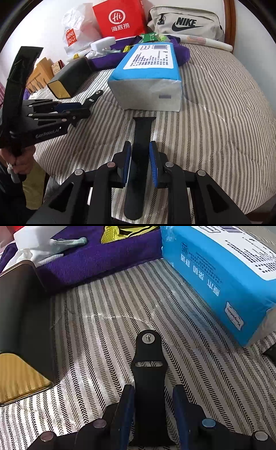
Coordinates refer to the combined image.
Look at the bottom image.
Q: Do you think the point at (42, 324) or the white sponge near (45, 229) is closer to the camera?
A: point at (42, 324)
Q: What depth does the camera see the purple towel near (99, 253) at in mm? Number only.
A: 177
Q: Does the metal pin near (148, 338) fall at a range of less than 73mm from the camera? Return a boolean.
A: False
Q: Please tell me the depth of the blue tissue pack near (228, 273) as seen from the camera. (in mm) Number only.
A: 109
